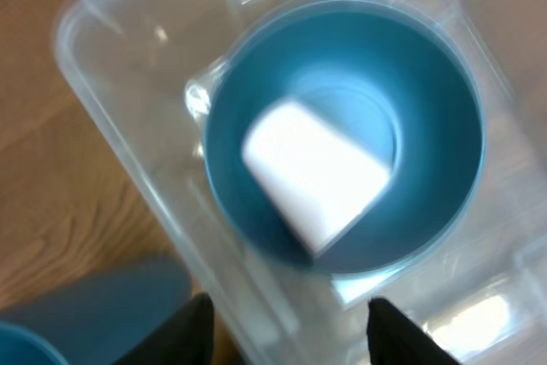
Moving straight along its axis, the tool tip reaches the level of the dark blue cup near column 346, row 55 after 182 mm.
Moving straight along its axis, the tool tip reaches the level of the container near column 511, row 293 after 159 mm.
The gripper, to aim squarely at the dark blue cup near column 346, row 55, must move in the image up.
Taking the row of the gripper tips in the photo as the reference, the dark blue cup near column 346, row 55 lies above it.
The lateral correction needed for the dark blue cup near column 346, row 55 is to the right.
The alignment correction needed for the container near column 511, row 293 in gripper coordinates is 196 mm to the right and 145 mm down.
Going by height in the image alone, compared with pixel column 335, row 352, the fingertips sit higher.
